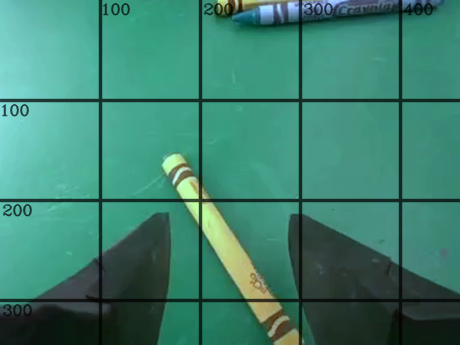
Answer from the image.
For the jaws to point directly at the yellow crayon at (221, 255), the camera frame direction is down.
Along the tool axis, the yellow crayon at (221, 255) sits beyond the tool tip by 0.01 m.
